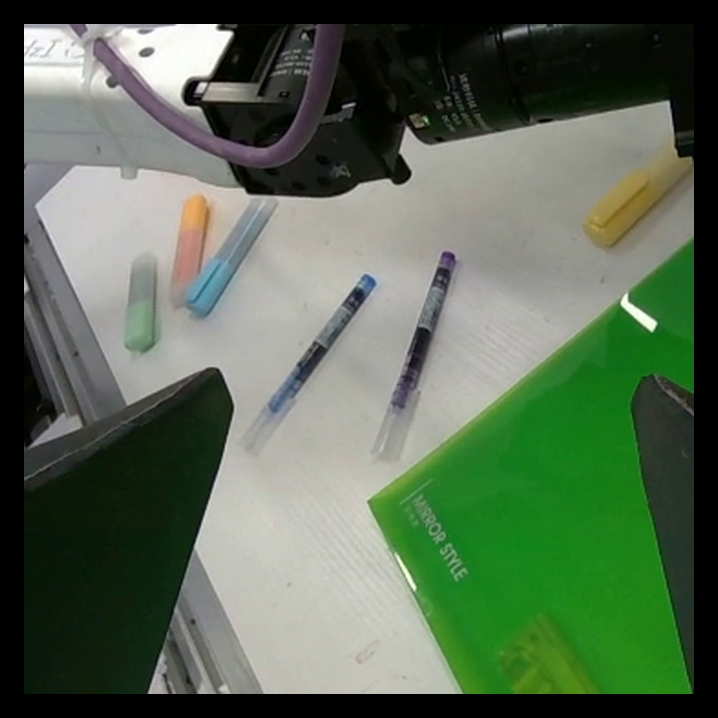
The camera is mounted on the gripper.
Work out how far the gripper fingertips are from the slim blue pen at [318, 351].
34.3 centimeters
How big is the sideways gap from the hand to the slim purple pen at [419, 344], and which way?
Left: 1.9 centimeters
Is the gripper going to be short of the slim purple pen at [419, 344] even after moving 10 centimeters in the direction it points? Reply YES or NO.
YES
